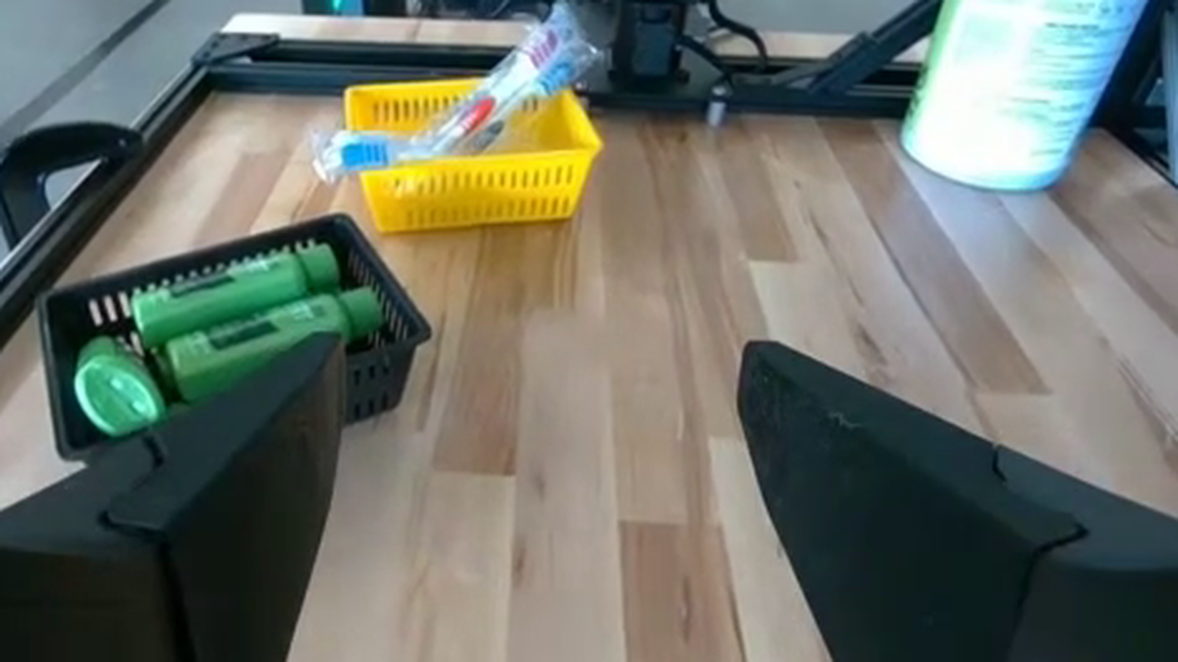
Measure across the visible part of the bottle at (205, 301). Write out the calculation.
Physical size: about 9.7 cm
Edge pixels: (136, 325), (334, 259)
Size in pixels = sqrt((334 - 136)^2 + (325 - 259)^2) = 209 px
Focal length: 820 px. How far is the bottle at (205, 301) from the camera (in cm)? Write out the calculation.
Depth = focal length * physical size / size in pixels = 820 * 9.7 / 209 = 38.1 cm
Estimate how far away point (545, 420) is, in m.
0.390
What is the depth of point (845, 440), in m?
0.081
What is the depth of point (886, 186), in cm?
56.5
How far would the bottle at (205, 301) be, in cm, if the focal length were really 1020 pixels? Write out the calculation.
Depth = focal length * physical size / size in pixels = 1020 * 9.7 / 209 = 47.3 cm
